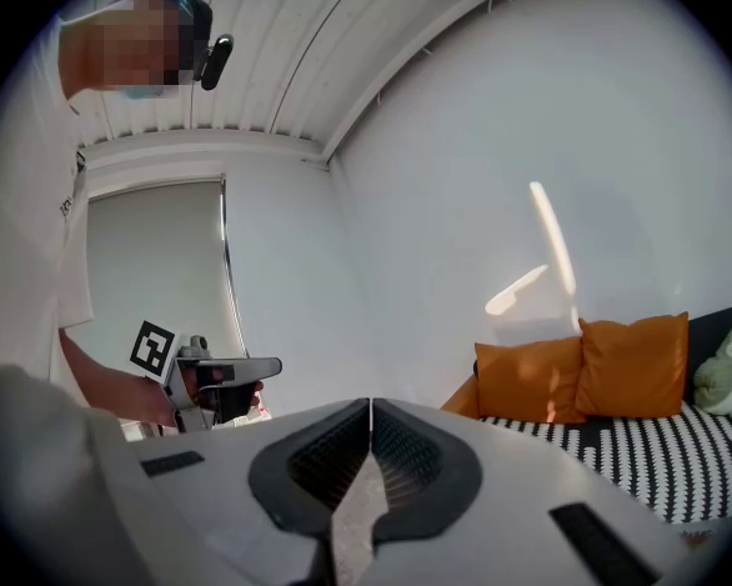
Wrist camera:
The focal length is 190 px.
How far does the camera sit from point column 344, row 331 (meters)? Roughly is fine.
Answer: 1.45 m or so.
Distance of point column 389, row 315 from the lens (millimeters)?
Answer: Point column 389, row 315 sits about 1523 mm away.
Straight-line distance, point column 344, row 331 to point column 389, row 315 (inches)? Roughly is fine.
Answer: About 15 in, straight-line.
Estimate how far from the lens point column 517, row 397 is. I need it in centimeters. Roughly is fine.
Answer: 62 cm from the camera.
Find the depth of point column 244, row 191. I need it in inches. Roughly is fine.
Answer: Point column 244, row 191 sits about 48 in away.
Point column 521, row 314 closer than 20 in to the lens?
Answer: No.
